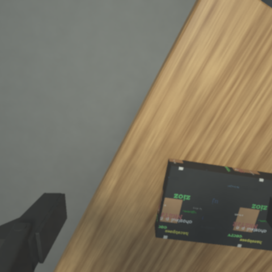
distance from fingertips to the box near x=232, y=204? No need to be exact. Approx. 16 centimeters.
